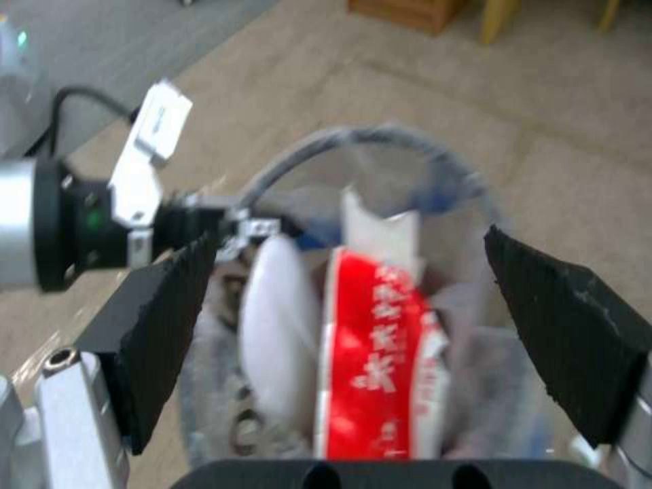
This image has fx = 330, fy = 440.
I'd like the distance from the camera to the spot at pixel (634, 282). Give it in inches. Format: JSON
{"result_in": 24.4}
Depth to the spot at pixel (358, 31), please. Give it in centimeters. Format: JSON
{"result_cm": 126.2}
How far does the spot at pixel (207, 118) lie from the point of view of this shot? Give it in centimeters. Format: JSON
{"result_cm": 106.3}
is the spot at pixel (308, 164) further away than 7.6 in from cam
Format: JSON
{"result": true}
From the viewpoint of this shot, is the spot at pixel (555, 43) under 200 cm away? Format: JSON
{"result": true}
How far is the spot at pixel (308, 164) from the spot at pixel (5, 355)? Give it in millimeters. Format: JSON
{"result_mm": 810}
